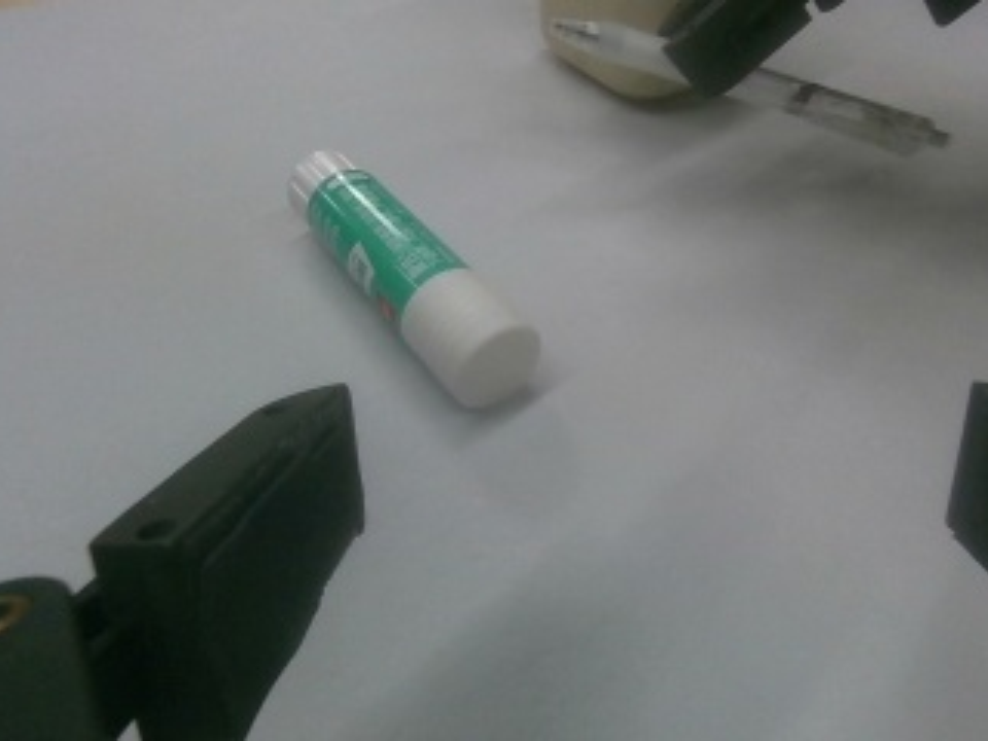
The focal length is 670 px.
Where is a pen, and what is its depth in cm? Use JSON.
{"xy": [847, 115], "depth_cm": 23.8}
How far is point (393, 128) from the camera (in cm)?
26.2
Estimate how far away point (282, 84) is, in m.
0.278
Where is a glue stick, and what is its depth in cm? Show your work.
Pixel: (464, 331)
Edges: (378, 306), (439, 245)
Apparent size = sqrt((439 - 378)**2 + (306 - 245)**2) = 86 px
Actual size ~ 2.2 cm
Depth = focal length * actual size / apparent size = 670 * 2.2 / 86 = 17.1 cm
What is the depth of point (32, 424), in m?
0.160
